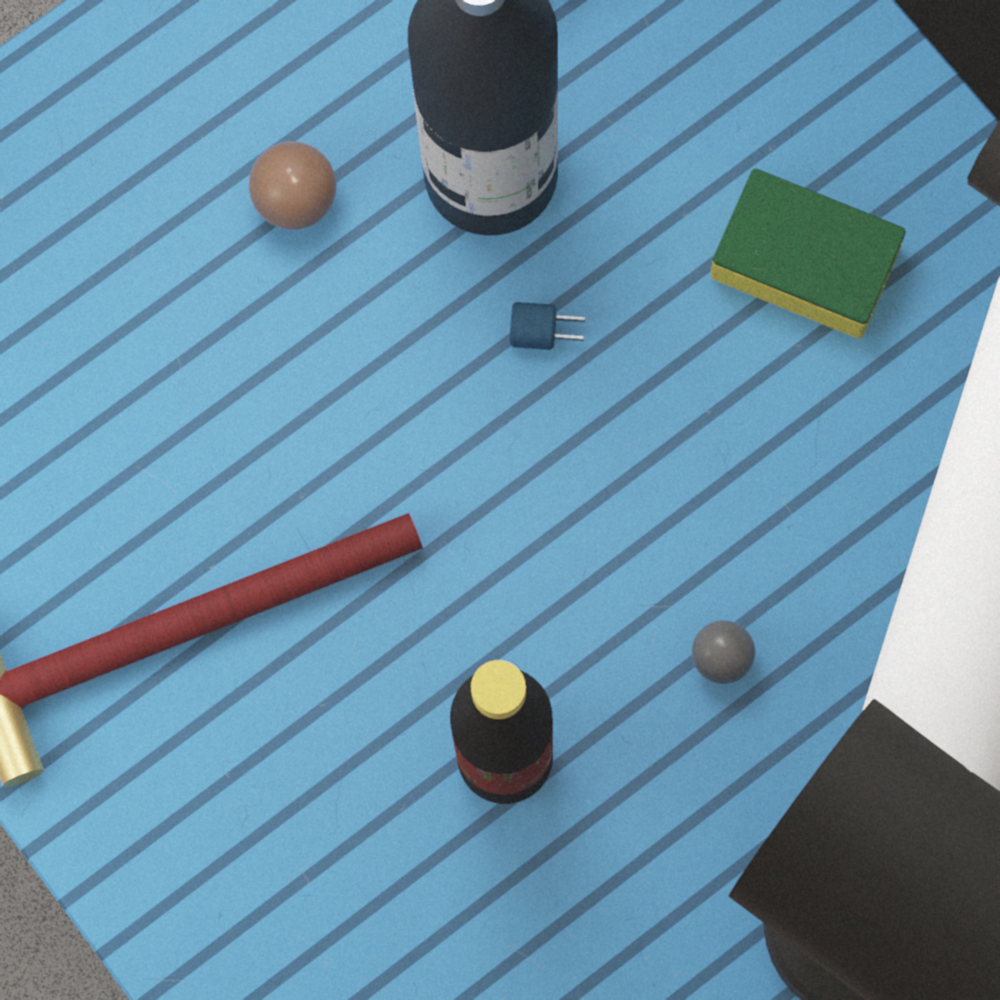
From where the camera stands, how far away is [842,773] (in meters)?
1.14

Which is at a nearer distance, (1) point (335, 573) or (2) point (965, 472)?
(2) point (965, 472)

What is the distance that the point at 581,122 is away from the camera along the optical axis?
208.5 centimetres

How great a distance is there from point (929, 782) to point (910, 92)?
101.3 cm

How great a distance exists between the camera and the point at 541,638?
6.563ft

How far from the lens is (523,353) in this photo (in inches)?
80.57

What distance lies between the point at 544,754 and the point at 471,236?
377mm

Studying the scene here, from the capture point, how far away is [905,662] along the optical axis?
1.21 m

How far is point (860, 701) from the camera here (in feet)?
6.52

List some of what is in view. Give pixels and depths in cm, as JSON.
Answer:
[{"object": "sponge", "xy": [807, 253], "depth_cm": 202.0}, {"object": "plug", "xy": [537, 326], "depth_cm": 202.5}]

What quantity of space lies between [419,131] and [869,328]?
321 millimetres

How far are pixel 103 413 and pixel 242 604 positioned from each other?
0.16 metres

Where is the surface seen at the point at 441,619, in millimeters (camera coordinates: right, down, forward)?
(-37, 75, 2004)

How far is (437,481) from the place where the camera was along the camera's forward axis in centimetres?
202.7

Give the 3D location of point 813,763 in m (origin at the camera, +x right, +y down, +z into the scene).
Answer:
(0.195, 0.164, 1.978)

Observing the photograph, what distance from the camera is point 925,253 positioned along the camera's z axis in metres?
2.06

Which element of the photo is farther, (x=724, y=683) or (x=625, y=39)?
(x=625, y=39)

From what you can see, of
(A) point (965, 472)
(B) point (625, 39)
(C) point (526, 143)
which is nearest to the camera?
(A) point (965, 472)
